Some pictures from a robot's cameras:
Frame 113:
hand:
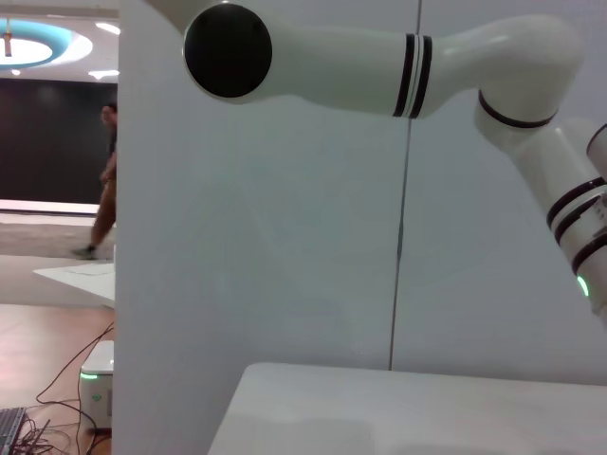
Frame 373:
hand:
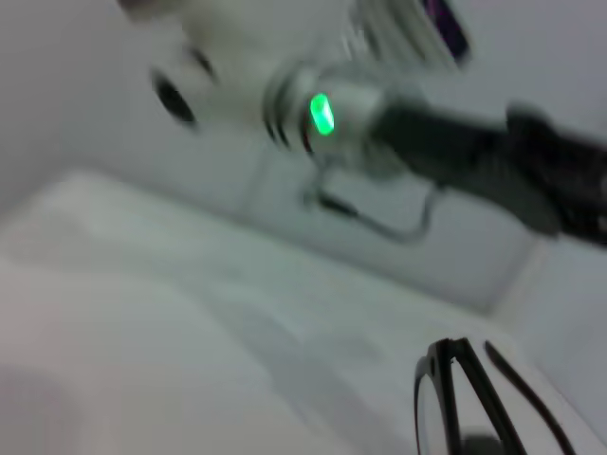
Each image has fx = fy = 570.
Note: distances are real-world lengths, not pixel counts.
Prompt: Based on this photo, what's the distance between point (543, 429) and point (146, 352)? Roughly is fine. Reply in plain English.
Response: The Euclidean distance from point (543, 429) to point (146, 352) measures 15 inches.

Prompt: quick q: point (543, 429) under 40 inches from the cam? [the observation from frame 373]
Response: yes

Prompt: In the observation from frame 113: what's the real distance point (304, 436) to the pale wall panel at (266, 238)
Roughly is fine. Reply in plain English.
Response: The Euclidean distance from point (304, 436) to the pale wall panel at (266, 238) measures 11 inches.

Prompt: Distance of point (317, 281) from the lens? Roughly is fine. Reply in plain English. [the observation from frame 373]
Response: The distance from the camera to point (317, 281) is 27 inches.

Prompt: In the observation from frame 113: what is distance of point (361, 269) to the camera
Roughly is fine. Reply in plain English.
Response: Point (361, 269) is at a depth of 30 inches.

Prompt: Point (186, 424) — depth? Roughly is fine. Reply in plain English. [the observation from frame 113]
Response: From where the picture was taken, point (186, 424) is about 31 inches away.

